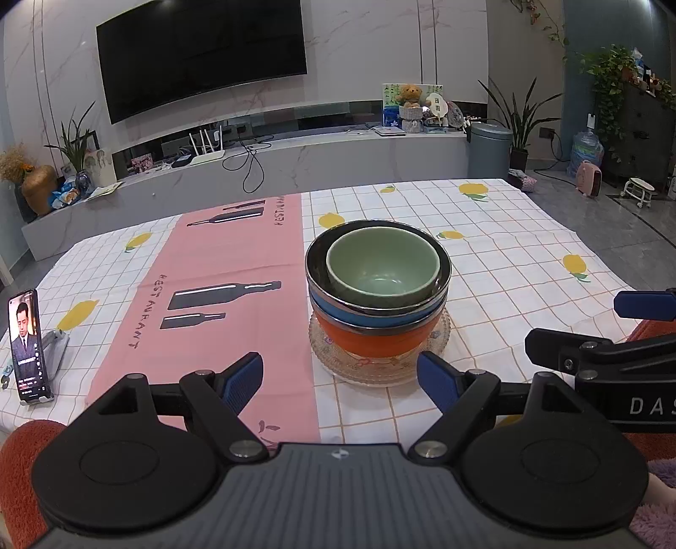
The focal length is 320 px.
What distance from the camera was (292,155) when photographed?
1584 mm

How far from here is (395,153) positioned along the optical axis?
1.650 metres

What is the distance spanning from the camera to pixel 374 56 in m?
1.511

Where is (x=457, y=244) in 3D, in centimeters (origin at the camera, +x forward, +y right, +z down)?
(50.0, 19.7, -6.4)

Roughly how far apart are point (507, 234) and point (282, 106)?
1.611 m

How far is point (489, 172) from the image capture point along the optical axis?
155.0 cm

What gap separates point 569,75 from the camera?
1.542m

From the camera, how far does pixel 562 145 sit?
1926mm

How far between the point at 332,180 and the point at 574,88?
7.016 ft

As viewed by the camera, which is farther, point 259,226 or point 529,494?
point 259,226

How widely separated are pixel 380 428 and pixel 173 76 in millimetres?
1936

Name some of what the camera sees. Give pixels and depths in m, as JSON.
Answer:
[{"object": "grey bin", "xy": [490, 152], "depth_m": 1.474}, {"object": "green bowl", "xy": [382, 270], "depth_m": 0.296}, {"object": "steel-rimmed blue bowl", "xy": [338, 308], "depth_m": 0.242}, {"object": "long low shelf", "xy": [271, 161], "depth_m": 1.580}, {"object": "orange bowl", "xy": [368, 340], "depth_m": 0.254}, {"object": "teddy bear", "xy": [410, 95], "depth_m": 1.618}]

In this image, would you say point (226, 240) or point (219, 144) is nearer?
point (226, 240)

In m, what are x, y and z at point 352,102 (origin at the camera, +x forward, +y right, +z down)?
(1.710, 0.078, -1.106)

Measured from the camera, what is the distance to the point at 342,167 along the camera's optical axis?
65.64 inches

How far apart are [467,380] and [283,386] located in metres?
0.245

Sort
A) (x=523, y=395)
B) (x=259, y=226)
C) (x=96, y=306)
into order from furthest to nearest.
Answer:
1. (x=259, y=226)
2. (x=96, y=306)
3. (x=523, y=395)

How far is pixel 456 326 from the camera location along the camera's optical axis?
35.8cm
